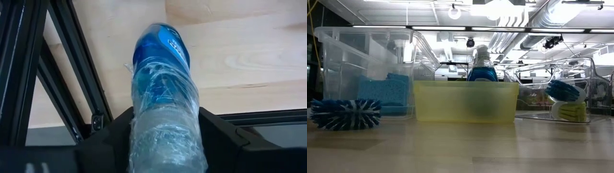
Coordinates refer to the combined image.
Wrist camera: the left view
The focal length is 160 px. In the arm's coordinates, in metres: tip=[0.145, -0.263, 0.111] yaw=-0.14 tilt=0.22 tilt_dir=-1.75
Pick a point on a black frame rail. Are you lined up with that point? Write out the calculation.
Black frame rail: at (89, 87)
Spot straight below the gripper: (163, 56)
Gap right in the picture ~ -0.102 m
Gap up in the picture ~ -0.041 m
Picture right, in the arm's axes = (cos(yaw), sin(yaw)) = (cos(-0.14), sin(-0.14)) = (0.990, -0.140)
Picture up, in the arm's axes = (-sin(yaw), cos(yaw)) = (0.140, 0.990)
Move = gap right * picture right + gap up * picture up = -0.102 * (0.990, -0.140) + (-0.041) * (0.140, 0.990) = (-0.107, -0.026) m
Goal = tip + move = (0.145, -0.263) + (-0.107, -0.026) = (0.038, -0.289) m
Length of the move = sqrt((-0.107)**2 + (-0.026)**2) = 0.110 m
Lined up (within 0.02 m)? 0.110 >= 0.02, so no
